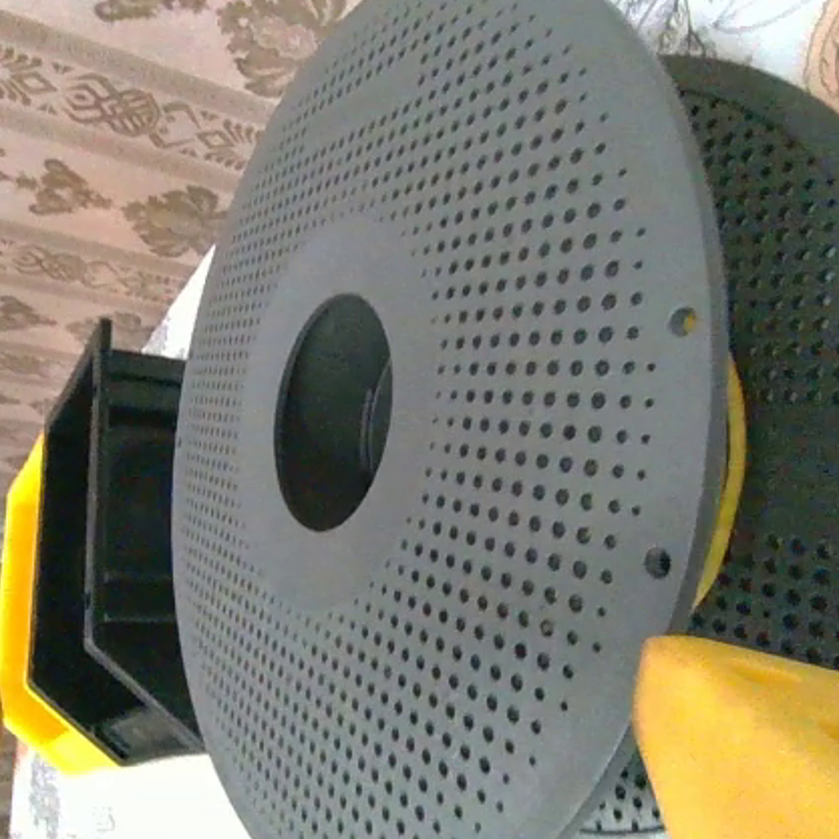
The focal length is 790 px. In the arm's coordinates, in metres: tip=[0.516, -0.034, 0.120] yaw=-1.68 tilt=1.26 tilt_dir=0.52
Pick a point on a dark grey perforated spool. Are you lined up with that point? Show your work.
Dark grey perforated spool: pixel (411, 666)
Spot straight below the gripper: (552, 683)
Offset right in the picture ≈ -0.033 m
Offset up in the picture ≈ 0.005 m
Picture right, in the arm's axes = (cos(yaw), sin(yaw)) = (cos(-1.68), sin(-1.68)) = (-0.109, -0.994)
Picture up, in the arm's axes = (-sin(yaw), cos(yaw)) = (0.994, -0.109)
Move = offset right × picture right + offset up × picture up = -0.033 × (-0.109, -0.994) + 0.005 × (0.994, -0.109) = (0.009, 0.032) m
Target = tip + move = (0.516, -0.034) + (0.009, 0.032) = (0.525, -0.002) m
Distance to move = √(0.009² + 0.032²) = 0.033 m
Lined up (within 0.02 m)? 0.033 ≥ 0.02, so no
